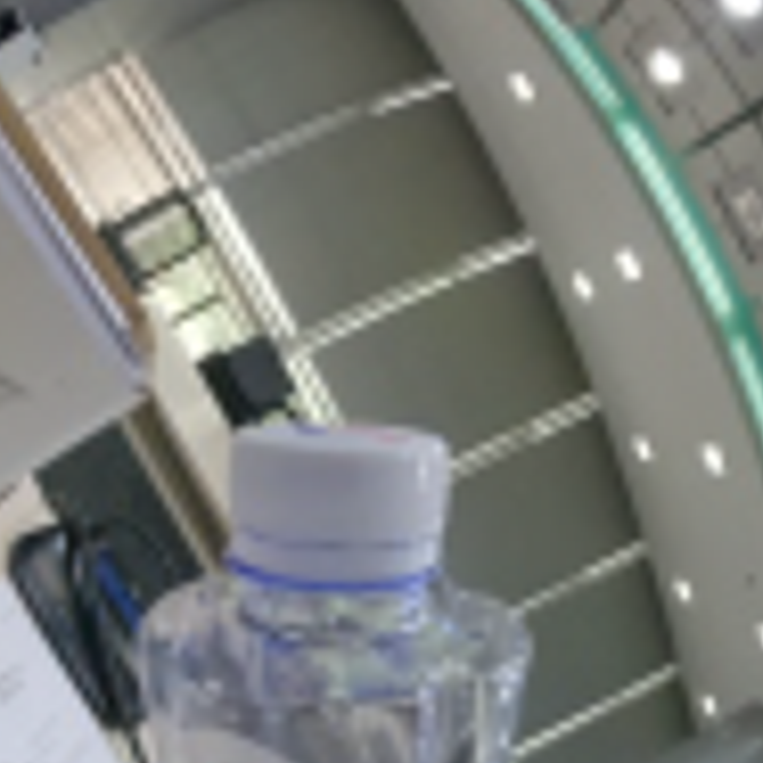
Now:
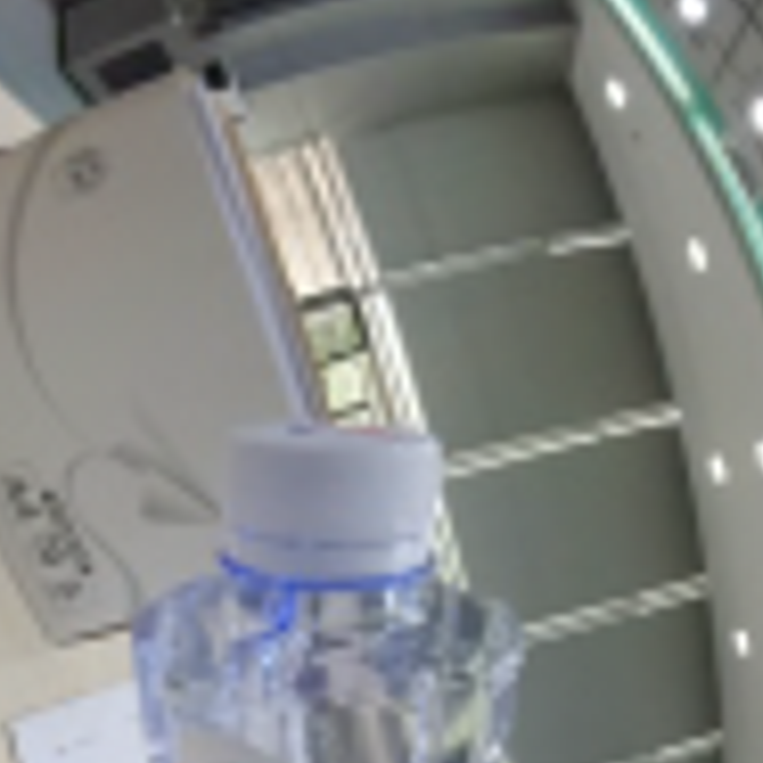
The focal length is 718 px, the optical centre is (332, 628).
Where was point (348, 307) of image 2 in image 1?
[183, 208]
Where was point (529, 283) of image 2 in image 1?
[358, 145]
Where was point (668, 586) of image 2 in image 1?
[558, 408]
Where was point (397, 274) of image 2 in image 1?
[225, 166]
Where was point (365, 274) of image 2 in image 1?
[193, 174]
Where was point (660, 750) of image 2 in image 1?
[587, 569]
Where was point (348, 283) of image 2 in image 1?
[177, 185]
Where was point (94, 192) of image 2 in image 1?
out of view
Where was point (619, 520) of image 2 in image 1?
[495, 355]
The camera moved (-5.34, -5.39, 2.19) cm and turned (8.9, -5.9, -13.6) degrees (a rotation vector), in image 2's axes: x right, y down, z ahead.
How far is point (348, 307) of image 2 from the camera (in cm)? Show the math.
In image 1: (183, 208)
Lens distortion: too large to triangulate
Depth ≈ 465.8 cm
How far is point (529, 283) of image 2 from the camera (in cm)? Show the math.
In image 1: (358, 145)
Lens distortion: too large to triangulate
Depth ≈ 452.6 cm
